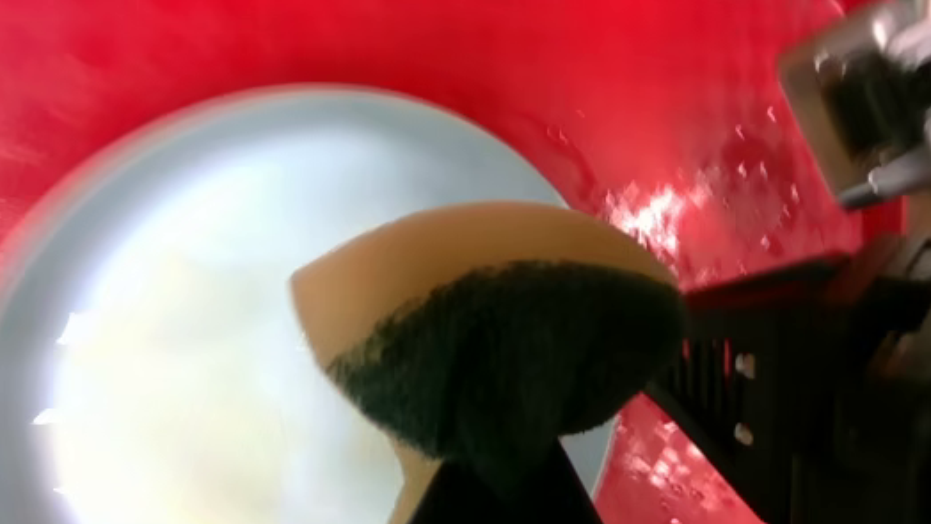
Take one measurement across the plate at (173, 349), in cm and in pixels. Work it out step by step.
Actual size: about 10.8 cm
Opposite edges: (25, 242), (375, 428)
Size in the image = sqrt((375 - 25)^2 + (428 - 242)^2) = 396 px
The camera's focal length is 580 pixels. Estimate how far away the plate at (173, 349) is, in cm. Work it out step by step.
Depth = focal length * actual size / size in the image = 580 * 10.8 / 396 = 15.8 cm
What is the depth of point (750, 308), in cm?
14.2
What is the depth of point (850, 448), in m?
0.123
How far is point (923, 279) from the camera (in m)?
0.135
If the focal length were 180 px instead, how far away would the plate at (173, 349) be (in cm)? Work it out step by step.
Depth = focal length * actual size / size in the image = 180 * 10.8 / 396 = 4.9 cm
